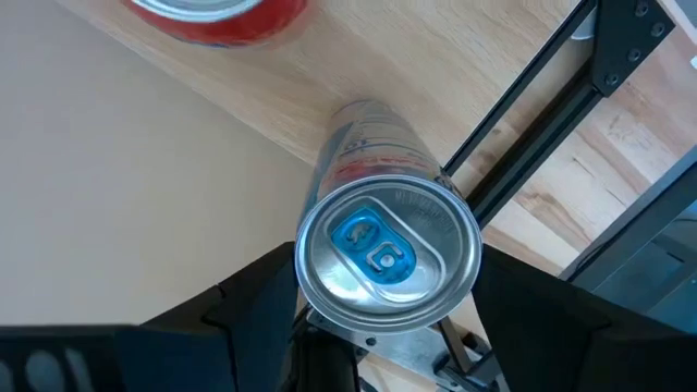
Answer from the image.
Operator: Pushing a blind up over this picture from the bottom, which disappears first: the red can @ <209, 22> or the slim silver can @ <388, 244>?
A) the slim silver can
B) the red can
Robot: A
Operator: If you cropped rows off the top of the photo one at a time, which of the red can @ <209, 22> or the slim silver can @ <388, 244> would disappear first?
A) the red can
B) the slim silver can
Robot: A
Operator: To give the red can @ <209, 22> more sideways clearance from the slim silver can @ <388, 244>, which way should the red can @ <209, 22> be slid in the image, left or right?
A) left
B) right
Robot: A
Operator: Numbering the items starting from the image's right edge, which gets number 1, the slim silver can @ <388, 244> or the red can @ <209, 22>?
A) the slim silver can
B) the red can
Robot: A
